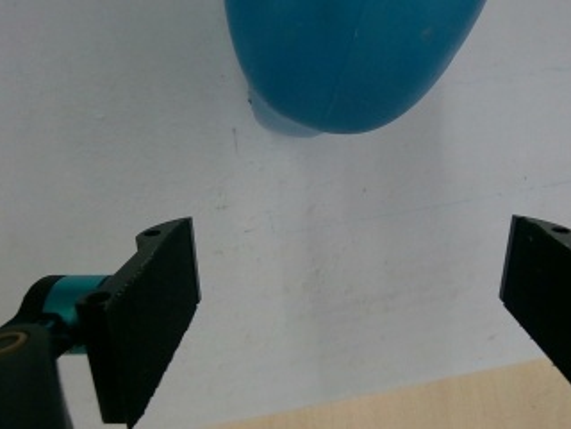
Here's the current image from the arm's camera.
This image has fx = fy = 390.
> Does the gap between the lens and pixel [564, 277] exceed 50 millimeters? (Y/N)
Y
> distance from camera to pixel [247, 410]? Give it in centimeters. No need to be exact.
around 26 centimeters
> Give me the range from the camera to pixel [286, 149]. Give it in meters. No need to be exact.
around 0.23 meters
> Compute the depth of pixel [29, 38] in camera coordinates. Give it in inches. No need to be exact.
around 8 inches
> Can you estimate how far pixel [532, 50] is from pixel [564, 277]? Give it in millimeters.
around 206 millimeters
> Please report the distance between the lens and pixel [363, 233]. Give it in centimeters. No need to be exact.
around 24 centimeters
